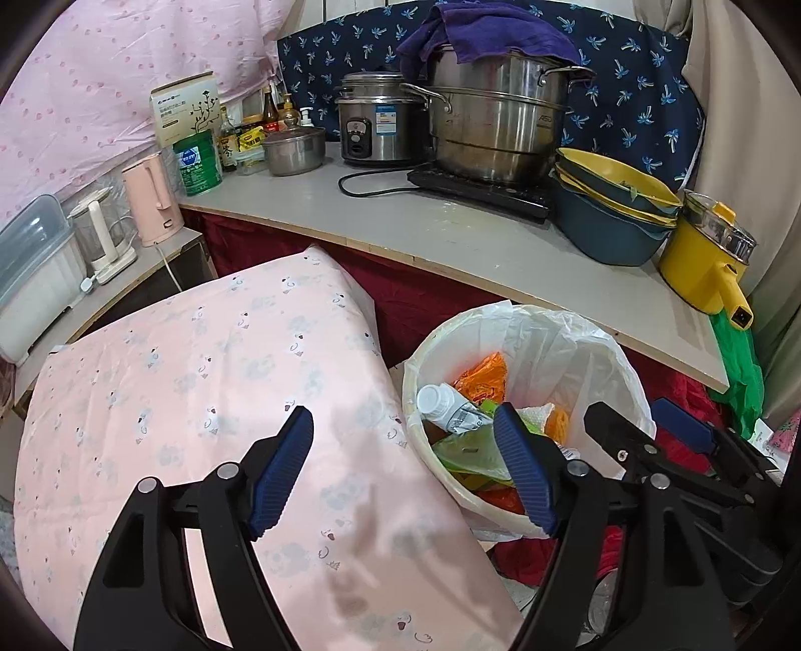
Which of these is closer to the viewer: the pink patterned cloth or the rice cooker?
the pink patterned cloth

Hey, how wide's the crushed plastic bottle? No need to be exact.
4 cm

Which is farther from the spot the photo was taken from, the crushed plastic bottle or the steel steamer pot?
the steel steamer pot

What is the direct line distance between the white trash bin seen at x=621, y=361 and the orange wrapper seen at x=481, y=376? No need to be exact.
17 cm

